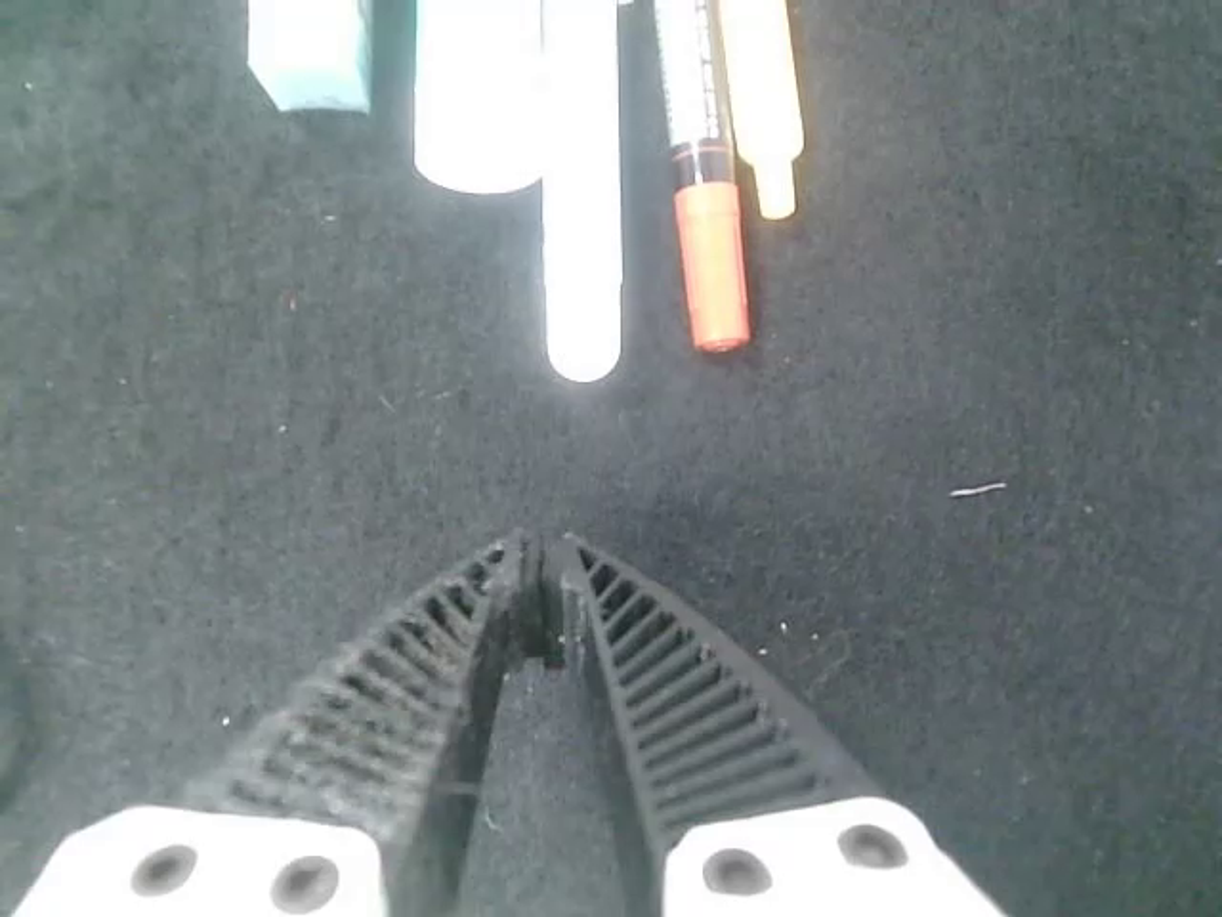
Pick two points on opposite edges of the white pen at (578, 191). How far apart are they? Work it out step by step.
Physical size ≈ 1.1 cm
Edge pixels: (543, 191), (619, 191)
Size in the image = 619 − 543 = 76 px
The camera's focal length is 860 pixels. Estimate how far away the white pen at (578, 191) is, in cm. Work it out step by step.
Depth = focal length × physical size / size in the image = 860 × 1.1 / 76 = 12.4 cm
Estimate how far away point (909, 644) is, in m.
0.14
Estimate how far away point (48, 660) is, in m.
0.14
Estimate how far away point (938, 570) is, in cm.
14.0
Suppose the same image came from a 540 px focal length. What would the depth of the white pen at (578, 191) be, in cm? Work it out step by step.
Depth = focal length × physical size / size in the image = 540 × 1.1 / 76 = 7.8 cm
